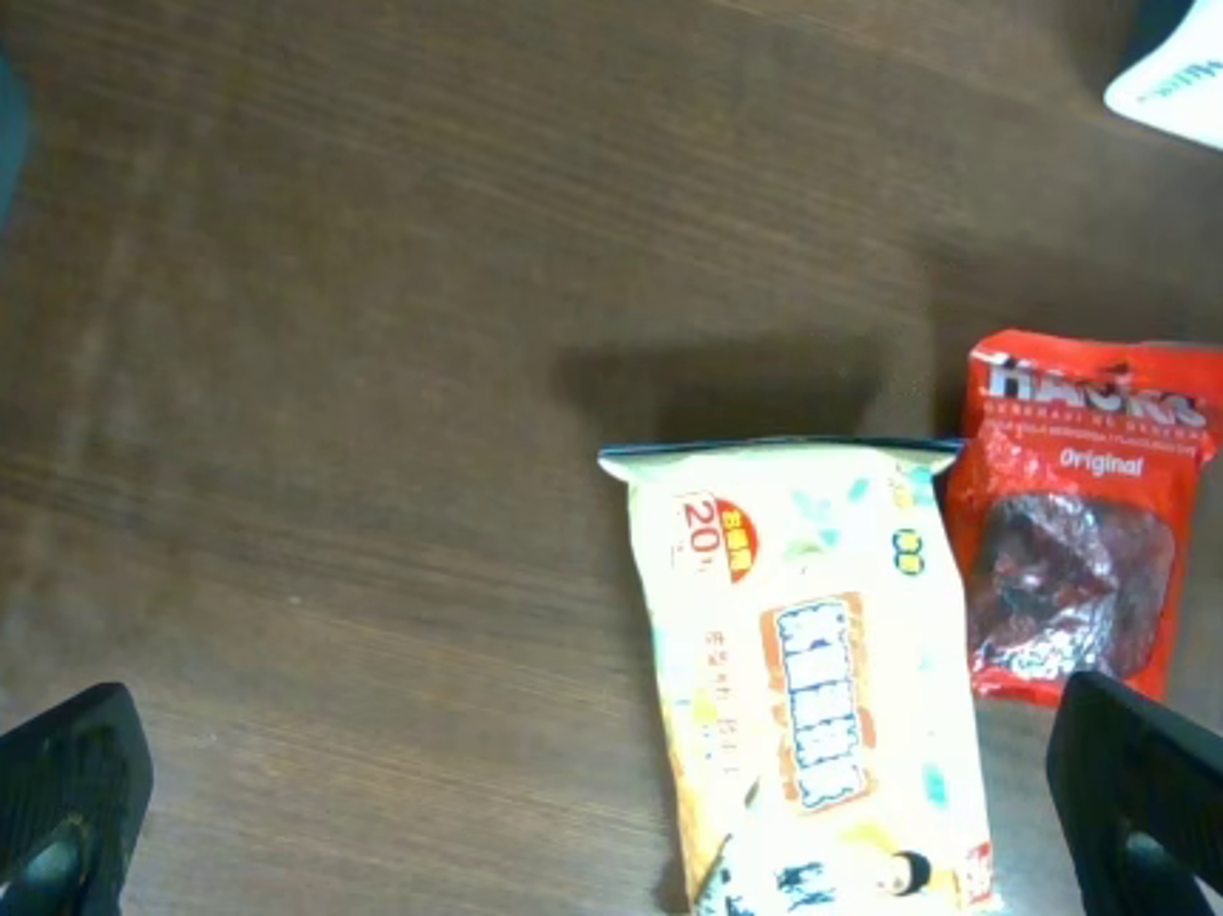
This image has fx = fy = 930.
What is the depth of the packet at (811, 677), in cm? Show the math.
True span ~ 11.4 cm
Opposite edges: (662, 691), (962, 663)
Span in pixels = sqrt((962 - 662)**2 + (691 - 663)**2) = 301 px
Distance = focal length * true span / span in pixels = 930 * 11.4 / 301 = 35.2 cm
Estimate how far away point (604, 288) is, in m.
0.375
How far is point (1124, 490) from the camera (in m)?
0.356
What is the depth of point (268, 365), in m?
0.363
